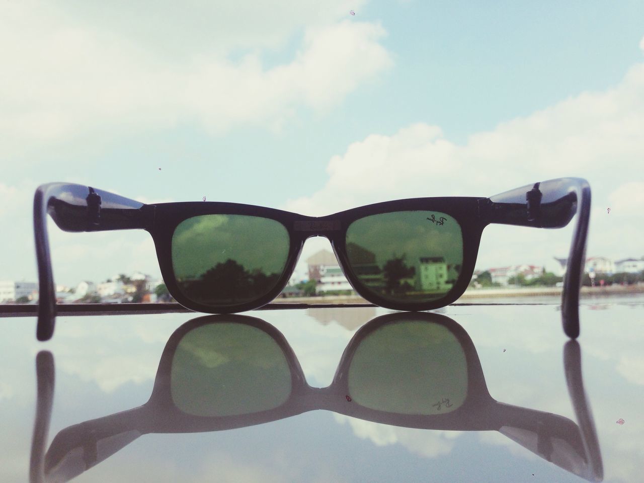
i need the depth for the temple arm seen at column 551, row 215
(1) 294 millimetres
(2) 186 millimetres
(3) 117 millimetres
-> (3) 117 millimetres
